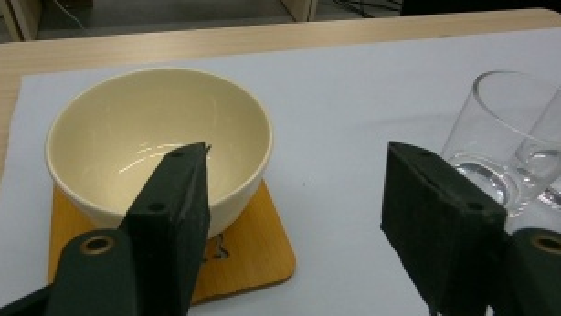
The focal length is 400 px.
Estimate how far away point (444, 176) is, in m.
0.084
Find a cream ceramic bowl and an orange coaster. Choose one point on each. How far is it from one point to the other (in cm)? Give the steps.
Cream ceramic bowl: pixel (150, 112), depth ≈ 26.6 cm
Orange coaster: pixel (249, 263), depth ≈ 23.7 cm
Gap across the image ≈ 11.5 cm
Depth gap = 26.6 - 23.7 = 2.9 cm
Distance = √(gap across the image² + depth gap²) = √(11.5² + 2.9²) = 11.9 cm
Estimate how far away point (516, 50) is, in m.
0.471
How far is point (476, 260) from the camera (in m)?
0.072
